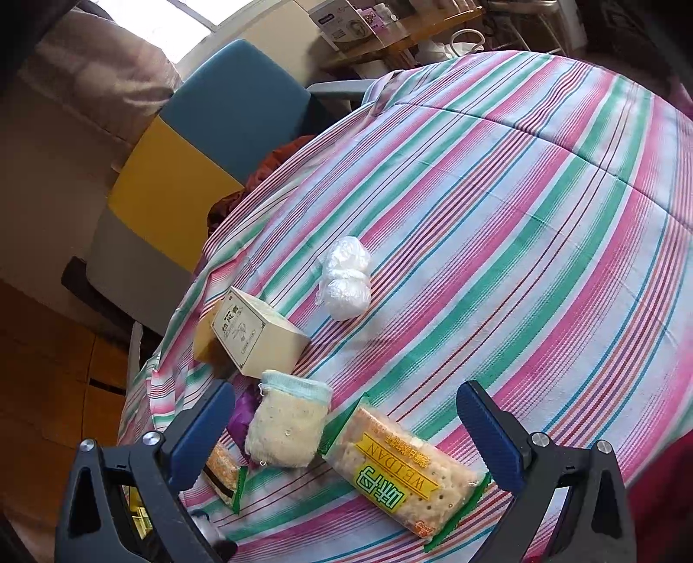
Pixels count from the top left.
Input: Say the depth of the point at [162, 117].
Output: roughly 54.3 centimetres
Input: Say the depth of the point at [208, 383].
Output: roughly 31.1 centimetres
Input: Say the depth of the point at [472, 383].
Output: roughly 10.1 centimetres
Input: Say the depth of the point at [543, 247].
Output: roughly 14.4 centimetres
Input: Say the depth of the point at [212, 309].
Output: roughly 32.1 centimetres
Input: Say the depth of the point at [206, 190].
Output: roughly 72.6 centimetres
